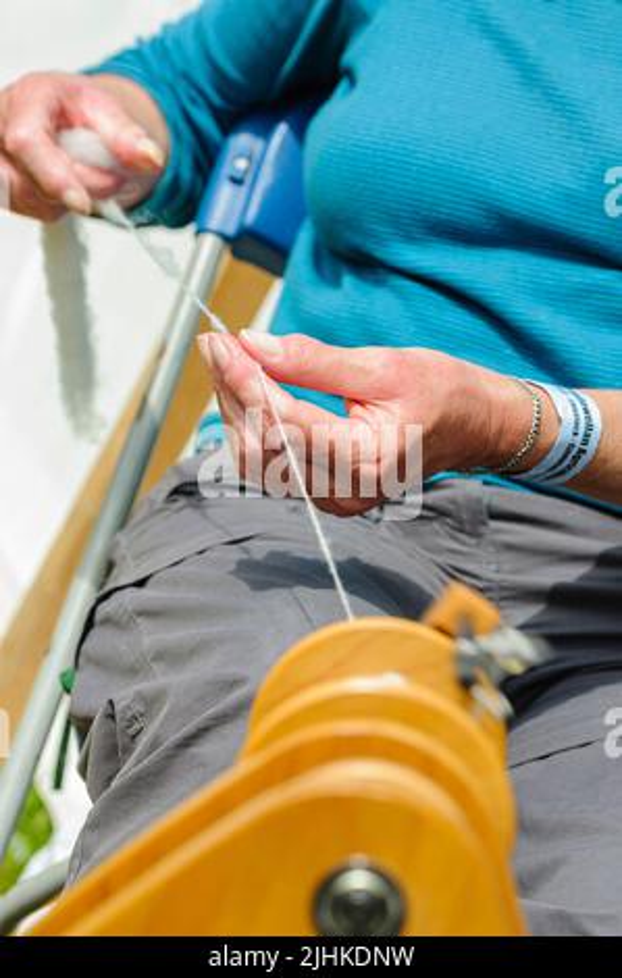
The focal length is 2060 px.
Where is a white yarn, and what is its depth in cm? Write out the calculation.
Position in the image: (167, 263)
Opposite edges: (67, 134), (350, 616)
Apparent size = √((350 - 67)² + (616 - 134)²) = 559 px
Real size ≈ 32.9 cm
Distance = focal length × real size / apparent size = 2060 × 32.9 / 559 = 121.2 cm
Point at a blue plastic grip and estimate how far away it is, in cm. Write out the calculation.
Position in the image: (261, 188)
Opposite edges: (242, 259), (281, 111)
Apparent size = √((281 - 242)² + (259 - 111)²) = 153 px
Real size ≈ 9.6 cm
Distance = focal length × real size / apparent size = 2060 × 9.6 / 153 = 129.3 cm
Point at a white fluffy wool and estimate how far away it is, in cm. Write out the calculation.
Position in the image: (71, 325)
Opposite edges: (61, 221), (88, 440)
Apparent size = √((88 - 61)² + (440 - 221)²) = 221 px
Real size ≈ 13.9 cm
Distance = focal length × real size / apparent size = 2060 × 13.9 / 221 = 129.6 cm
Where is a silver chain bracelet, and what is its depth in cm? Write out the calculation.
Position in the image: (529, 438)
Opposite edges: (500, 473), (539, 394)
Apparent size = √((539 - 500)² + (473 - 394)²) = 88 px
Real size ≈ 4.3 cm
Distance = focal length × real size / apparent size = 2060 × 4.3 / 88 = 100.7 cm
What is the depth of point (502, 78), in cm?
111.2
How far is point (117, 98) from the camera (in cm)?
125.8
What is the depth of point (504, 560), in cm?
108.2
